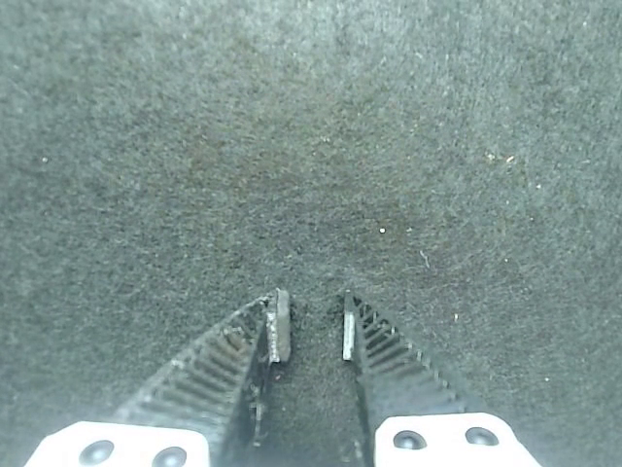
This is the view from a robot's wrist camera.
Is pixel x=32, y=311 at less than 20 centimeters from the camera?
yes
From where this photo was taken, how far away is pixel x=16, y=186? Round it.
approximately 12 centimeters
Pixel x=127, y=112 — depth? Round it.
approximately 11 centimeters
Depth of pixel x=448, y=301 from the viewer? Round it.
approximately 13 centimeters
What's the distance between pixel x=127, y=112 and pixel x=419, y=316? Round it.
approximately 10 centimeters
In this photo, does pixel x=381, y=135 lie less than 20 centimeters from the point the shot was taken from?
yes
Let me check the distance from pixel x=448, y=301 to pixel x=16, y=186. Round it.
approximately 13 centimeters
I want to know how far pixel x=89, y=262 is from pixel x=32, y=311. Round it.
approximately 2 centimeters
